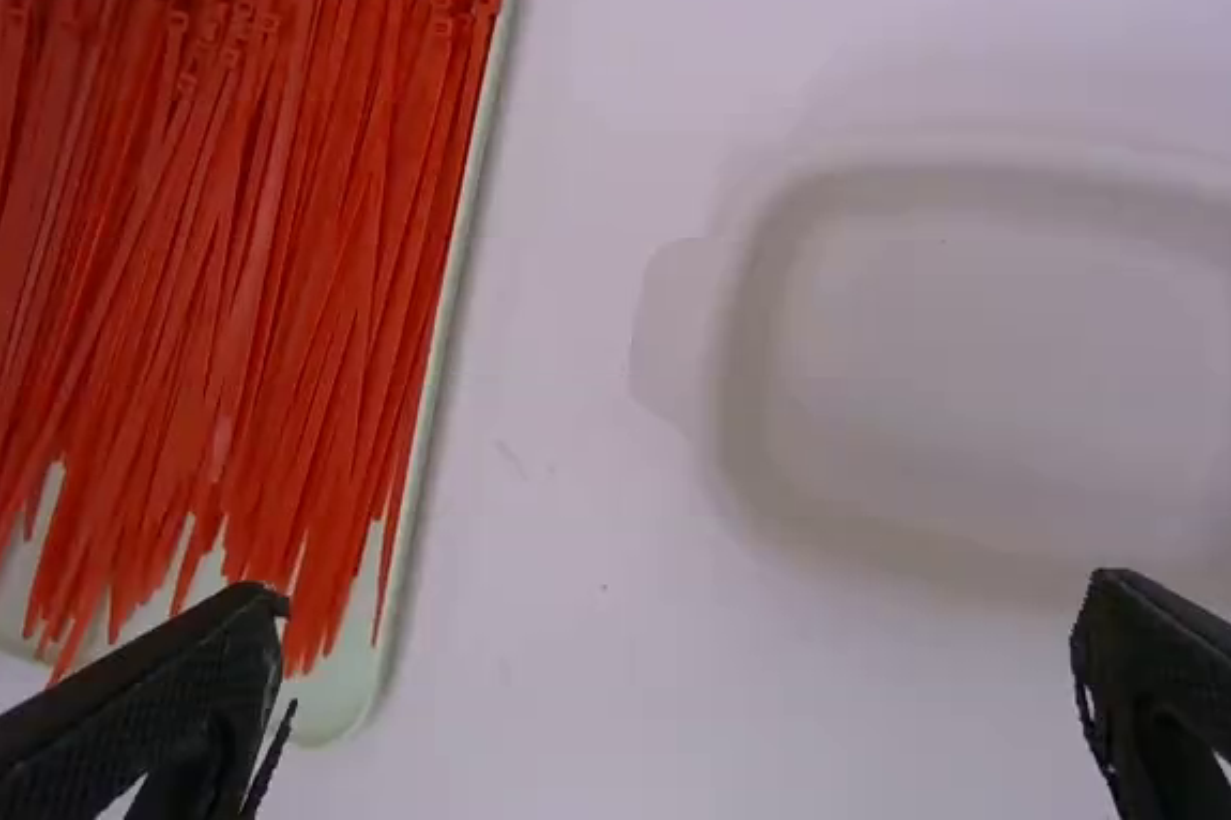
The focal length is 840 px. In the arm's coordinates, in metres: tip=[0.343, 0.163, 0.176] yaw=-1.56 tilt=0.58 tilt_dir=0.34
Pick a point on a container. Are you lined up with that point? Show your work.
Container: at (1017, 371)
Going straight down, the gripper lands at: (806, 464)
Offset right in the picture ~ 0.072 m
Offset up in the picture ~ 0.031 m
Picture right, in the arm's axes = (cos(yaw), sin(yaw)) = (cos(-1.56), sin(-1.56)) = (0.011, -1.000)
Picture up, in the arm's axes = (-sin(yaw), cos(yaw)) = (1.000, 0.011)
Move = offset right * picture right + offset up * picture up = 0.072 * (0.011, -1.000) + 0.031 * (1.000, 0.011) = (0.032, -0.072) m
New position = tip + move = (0.343, 0.163) + (0.032, -0.072) = (0.375, 0.091) m
Length of the move = sqrt(0.032**2 + (-0.072)**2) = 0.079 m
Lined up (within 0.02 m)? 0.079 >= 0.02, so no
